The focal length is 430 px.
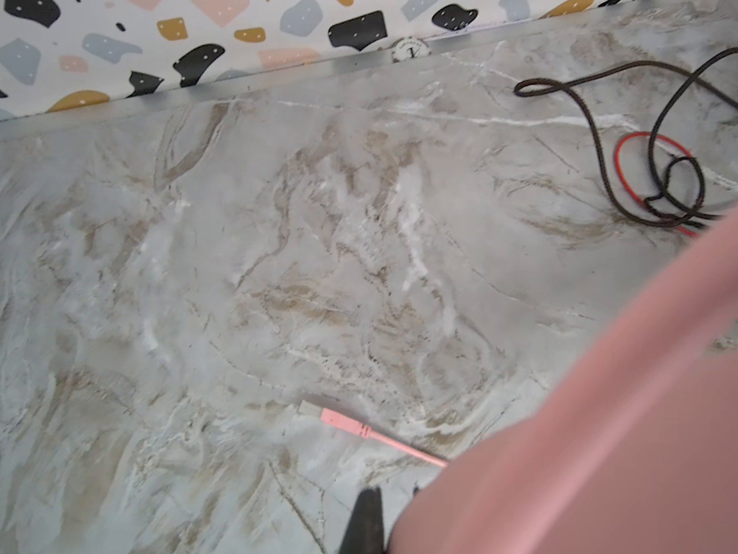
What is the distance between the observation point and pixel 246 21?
38.1cm

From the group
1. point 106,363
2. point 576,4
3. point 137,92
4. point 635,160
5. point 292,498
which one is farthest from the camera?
point 576,4

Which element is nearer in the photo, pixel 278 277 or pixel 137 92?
pixel 278 277

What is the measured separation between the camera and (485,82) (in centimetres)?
40.1

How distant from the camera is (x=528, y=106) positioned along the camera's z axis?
39.2 cm

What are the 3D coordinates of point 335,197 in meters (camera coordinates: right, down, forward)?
(-0.026, -0.061, 0.361)

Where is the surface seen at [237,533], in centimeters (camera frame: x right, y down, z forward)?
(-8.2, 15.2, 28.6)

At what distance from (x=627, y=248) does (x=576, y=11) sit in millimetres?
279

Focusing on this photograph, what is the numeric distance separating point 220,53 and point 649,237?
40.7 cm

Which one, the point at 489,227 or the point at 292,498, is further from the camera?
the point at 489,227

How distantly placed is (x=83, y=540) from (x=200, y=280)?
0.166m

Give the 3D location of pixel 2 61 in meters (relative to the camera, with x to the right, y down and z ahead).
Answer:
(-0.282, -0.157, 0.360)

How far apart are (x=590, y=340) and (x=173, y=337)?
0.987ft

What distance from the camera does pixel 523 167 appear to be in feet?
1.218

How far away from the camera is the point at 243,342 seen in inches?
12.77

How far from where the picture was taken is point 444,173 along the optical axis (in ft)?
1.211

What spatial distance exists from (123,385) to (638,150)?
45.6cm

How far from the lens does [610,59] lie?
41.2 cm

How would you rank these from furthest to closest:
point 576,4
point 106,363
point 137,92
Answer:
1. point 576,4
2. point 137,92
3. point 106,363

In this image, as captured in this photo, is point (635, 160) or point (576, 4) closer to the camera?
point (635, 160)

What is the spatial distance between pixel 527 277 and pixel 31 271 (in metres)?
0.376

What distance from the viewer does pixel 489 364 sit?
31.7 centimetres

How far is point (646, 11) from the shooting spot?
1.425 feet
